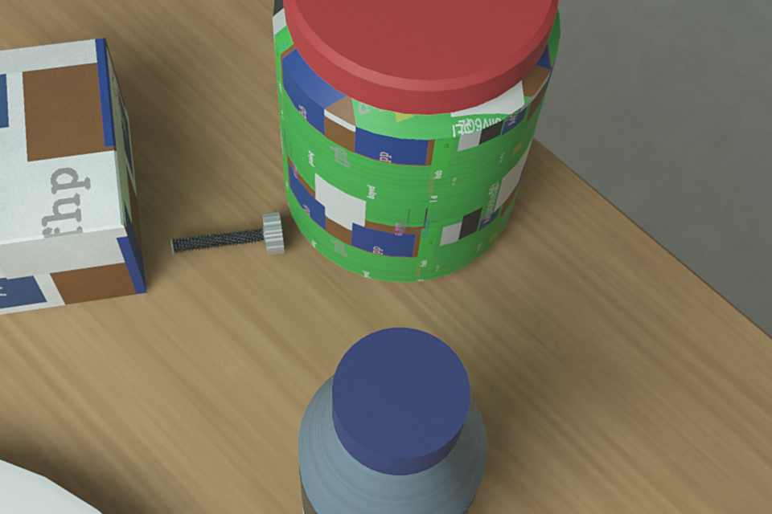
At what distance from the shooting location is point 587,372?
1.272ft

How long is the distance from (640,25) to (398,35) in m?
1.109

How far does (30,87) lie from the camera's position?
0.370 metres

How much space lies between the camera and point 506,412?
1.247 ft

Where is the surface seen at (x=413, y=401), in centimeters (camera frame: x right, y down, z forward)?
(0.6, 3.1, 25.0)

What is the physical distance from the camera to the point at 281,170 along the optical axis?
1.369 feet

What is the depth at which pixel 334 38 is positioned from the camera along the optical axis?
301 mm

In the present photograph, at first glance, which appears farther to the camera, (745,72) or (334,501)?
(745,72)

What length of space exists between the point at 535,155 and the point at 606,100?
2.980 ft

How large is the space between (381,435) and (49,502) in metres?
0.141

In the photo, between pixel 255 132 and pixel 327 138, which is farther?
pixel 255 132

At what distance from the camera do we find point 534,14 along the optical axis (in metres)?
0.307

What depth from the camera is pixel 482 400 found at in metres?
0.382

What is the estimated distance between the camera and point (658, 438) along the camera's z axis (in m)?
0.378

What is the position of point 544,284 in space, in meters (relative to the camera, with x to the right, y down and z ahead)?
(0.055, 0.010, 0.401)

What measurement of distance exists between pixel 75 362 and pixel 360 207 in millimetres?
111

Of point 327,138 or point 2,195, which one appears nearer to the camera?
point 327,138
